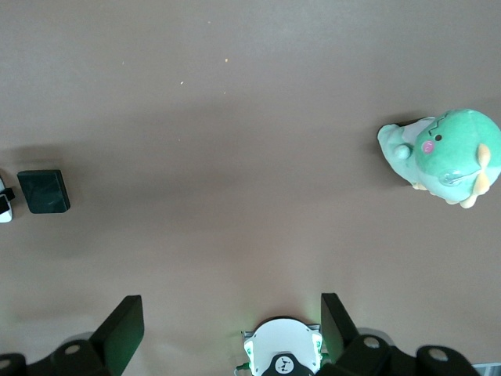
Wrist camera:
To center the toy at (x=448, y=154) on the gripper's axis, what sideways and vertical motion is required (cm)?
26.2 cm to the right and 7.8 cm up.
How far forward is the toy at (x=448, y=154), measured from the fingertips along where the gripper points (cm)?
22.6 cm.
